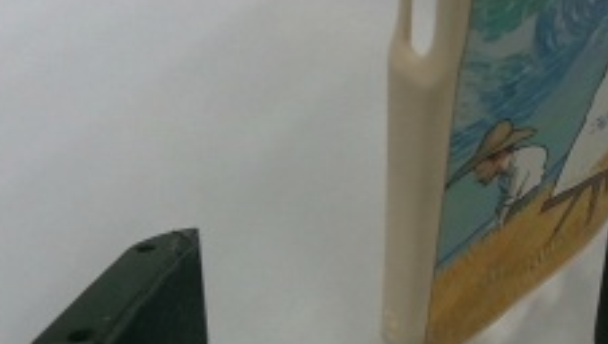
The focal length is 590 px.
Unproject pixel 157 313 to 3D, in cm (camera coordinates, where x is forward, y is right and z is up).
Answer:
(7.8, -1.9, -1.9)

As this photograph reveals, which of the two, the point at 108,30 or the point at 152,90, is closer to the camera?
the point at 152,90

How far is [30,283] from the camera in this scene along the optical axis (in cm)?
17.8

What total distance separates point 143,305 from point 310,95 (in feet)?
0.53

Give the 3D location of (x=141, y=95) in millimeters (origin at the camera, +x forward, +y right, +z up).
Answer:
(229, -60, 28)

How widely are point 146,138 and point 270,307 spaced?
0.269 feet

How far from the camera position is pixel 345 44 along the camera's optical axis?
247 millimetres

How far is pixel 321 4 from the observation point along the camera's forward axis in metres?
0.27

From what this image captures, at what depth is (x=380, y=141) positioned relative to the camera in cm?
21.2

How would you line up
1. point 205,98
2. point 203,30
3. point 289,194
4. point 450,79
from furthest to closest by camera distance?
point 203,30, point 205,98, point 289,194, point 450,79

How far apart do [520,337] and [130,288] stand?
0.12 meters

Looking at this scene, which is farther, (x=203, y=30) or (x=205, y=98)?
(x=203, y=30)

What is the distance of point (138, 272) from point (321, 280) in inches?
3.93

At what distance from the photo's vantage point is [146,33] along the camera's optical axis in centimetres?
25.4

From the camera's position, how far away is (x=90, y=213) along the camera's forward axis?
0.636 feet

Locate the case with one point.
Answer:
(539, 143)

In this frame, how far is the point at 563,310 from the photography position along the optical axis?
16.6 cm

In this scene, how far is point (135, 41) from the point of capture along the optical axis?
0.25 meters
